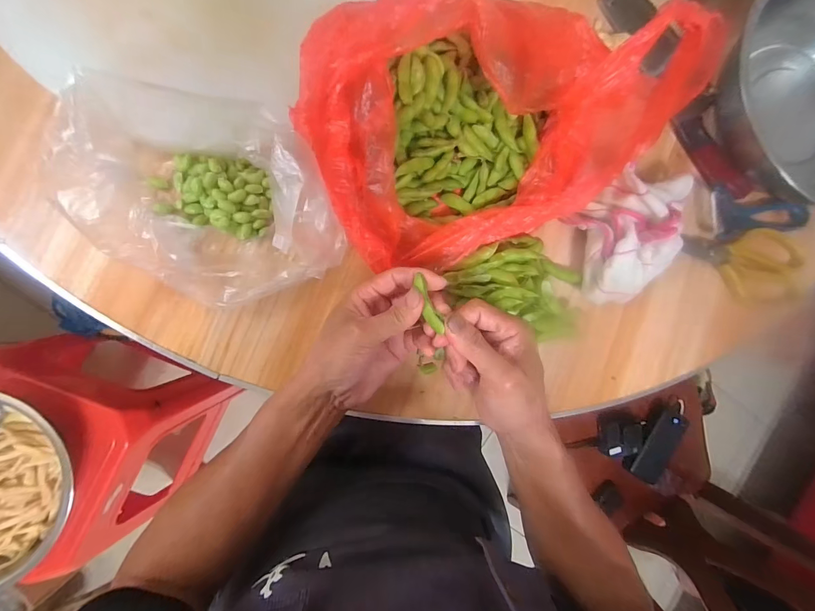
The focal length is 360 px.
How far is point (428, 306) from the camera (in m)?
0.288
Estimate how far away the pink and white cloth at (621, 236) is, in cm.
37.9
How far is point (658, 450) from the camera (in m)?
0.737
